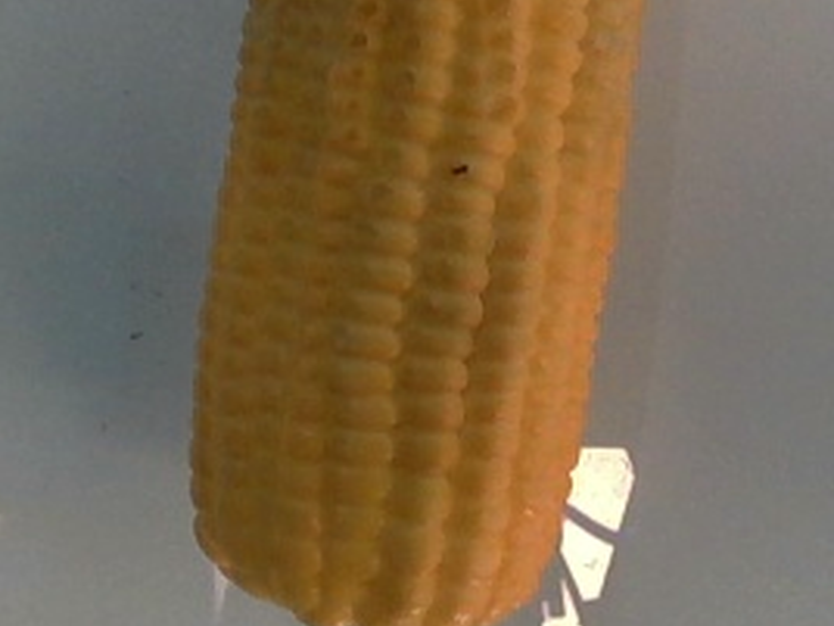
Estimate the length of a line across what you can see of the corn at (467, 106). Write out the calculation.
True span ≈ 4.8 cm
Opposite edges: (236, 95), (630, 114)
Apparent span = √((630 - 236)² + (114 - 95)²) = 394 px
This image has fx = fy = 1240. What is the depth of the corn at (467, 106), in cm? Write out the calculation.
Distance from the camera = focal length · true span / apparent span = 1240 · 4.8 / 394 = 15.1 cm
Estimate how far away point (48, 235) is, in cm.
19.6
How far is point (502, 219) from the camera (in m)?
0.142
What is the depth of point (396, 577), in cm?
14.6
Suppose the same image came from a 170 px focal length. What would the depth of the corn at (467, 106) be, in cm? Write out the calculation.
Distance from the camera = focal length · true span / apparent span = 170 · 4.8 / 394 = 2.1 cm
